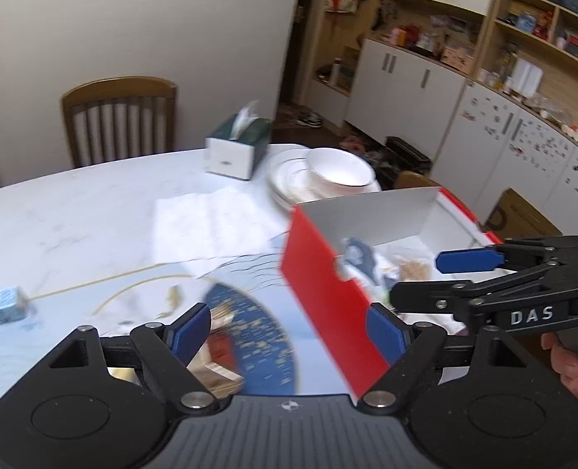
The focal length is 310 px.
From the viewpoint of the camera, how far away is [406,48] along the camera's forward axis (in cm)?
198.9

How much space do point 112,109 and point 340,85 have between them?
2220mm

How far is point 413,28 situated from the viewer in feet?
6.635

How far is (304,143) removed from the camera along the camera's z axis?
8.344 feet

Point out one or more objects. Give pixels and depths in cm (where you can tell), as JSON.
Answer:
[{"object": "counter", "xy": [85, 214], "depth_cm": 41.9}, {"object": "small pale blue carton", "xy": [1, 306]}]

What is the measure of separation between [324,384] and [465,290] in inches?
8.60

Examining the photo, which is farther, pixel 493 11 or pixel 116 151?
pixel 493 11

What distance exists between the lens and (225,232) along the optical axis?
0.449 meters

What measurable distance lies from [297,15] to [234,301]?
3080 millimetres

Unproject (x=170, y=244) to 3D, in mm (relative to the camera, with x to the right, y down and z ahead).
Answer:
(-165, 14, 411)

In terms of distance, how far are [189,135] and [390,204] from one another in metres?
1.063

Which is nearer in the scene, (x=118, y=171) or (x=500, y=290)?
(x=500, y=290)

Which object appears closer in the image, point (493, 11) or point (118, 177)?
point (118, 177)

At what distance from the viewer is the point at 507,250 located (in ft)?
0.628

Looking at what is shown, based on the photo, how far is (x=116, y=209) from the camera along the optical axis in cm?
44.4

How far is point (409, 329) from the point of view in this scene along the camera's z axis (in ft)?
0.337

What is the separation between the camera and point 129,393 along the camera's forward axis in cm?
5.6

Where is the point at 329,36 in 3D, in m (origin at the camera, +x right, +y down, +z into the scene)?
(0.399, -1.954, 2.610)
